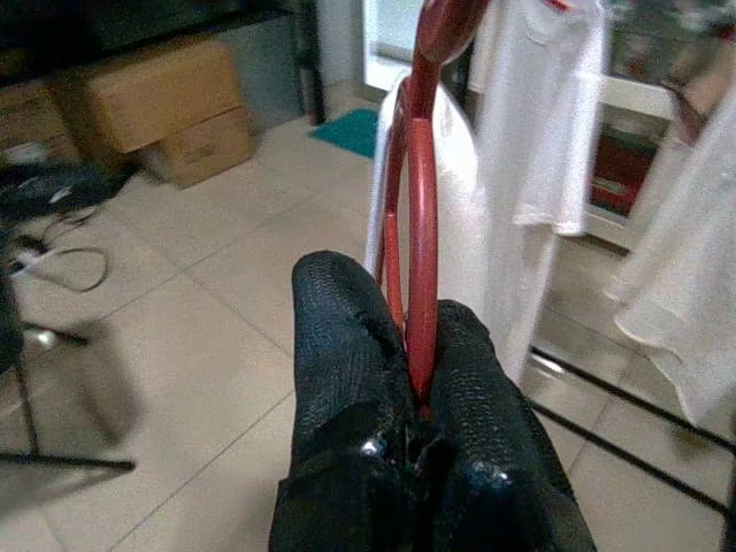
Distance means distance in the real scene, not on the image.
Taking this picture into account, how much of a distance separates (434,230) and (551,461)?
0.04 meters

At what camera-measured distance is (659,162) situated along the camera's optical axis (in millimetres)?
1188

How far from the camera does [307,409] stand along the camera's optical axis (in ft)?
0.21

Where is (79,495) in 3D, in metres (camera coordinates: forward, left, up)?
(0.919, 0.569, -0.456)

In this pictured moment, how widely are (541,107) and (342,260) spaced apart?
2.073 feet

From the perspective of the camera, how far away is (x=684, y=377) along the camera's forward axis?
0.75 meters

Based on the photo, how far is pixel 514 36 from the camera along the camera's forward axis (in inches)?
27.68

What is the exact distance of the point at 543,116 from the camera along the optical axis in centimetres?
60.7

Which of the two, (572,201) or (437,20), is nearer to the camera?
(437,20)

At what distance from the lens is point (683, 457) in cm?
94.1

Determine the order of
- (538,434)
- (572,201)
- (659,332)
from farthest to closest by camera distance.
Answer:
(659,332), (572,201), (538,434)

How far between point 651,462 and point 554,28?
85.2cm

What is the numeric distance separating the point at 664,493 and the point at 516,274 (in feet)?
1.77

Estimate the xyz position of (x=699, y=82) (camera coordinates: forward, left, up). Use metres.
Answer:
(0.668, -0.478, 0.263)

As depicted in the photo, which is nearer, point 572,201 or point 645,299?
point 572,201

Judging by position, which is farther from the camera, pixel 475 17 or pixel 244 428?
pixel 244 428

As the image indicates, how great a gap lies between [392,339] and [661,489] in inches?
43.10

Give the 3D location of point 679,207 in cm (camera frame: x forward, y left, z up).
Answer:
(71.4, -48.2, 8.9)

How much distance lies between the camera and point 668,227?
73.7 centimetres

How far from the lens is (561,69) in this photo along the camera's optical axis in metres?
0.57

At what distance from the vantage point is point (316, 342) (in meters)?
0.07

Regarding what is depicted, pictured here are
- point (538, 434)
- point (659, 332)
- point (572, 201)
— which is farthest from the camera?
point (659, 332)

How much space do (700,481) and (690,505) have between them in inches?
2.22
